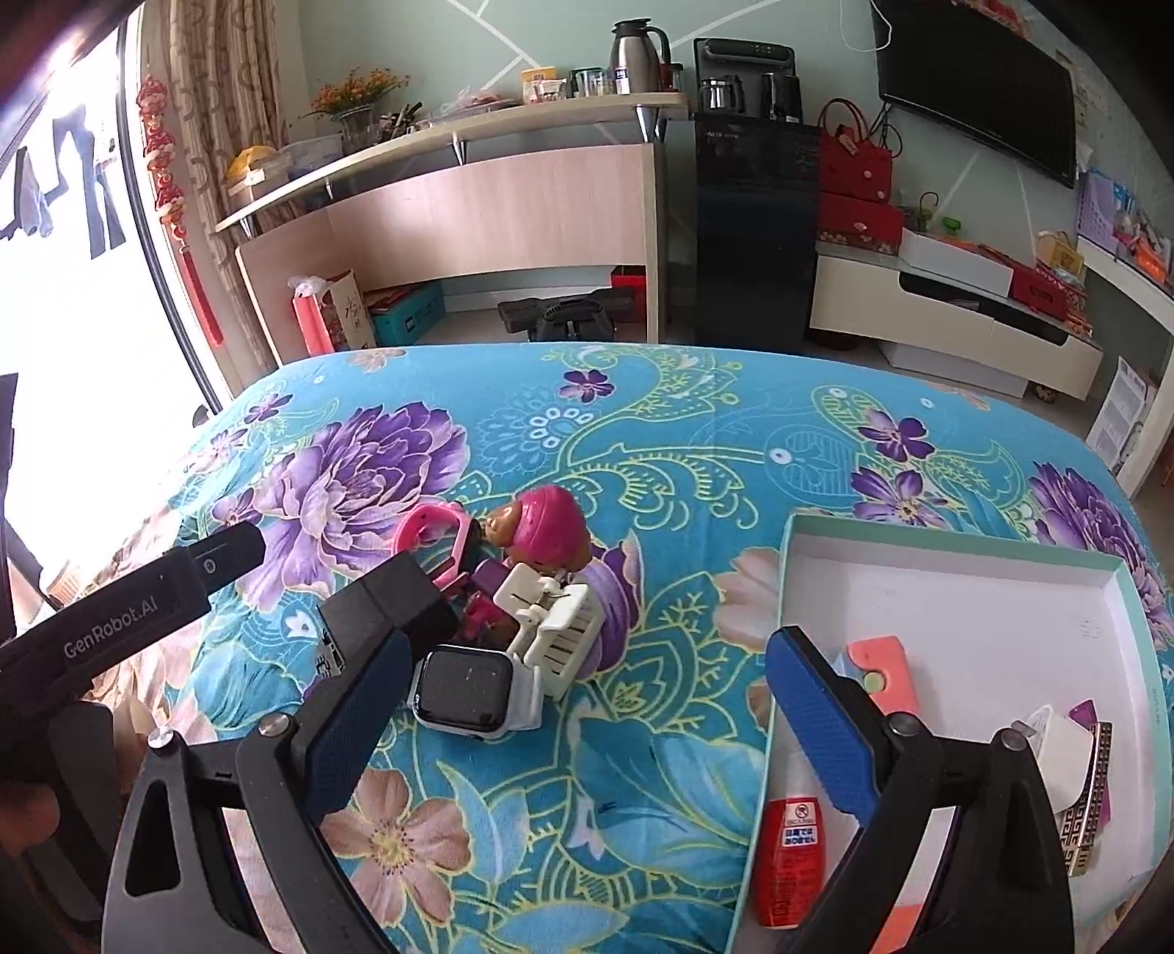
- A vertical line starts at the photo's centre and slides sideways. To reach a side edge without ever crossing the white tray at [866, 584], which way should it slide, right or left?
- left
- Placing a thin print of this photo face up on a lightbox and looking down, which side would the white tray at [866, 584] appear on: right or left?
- right
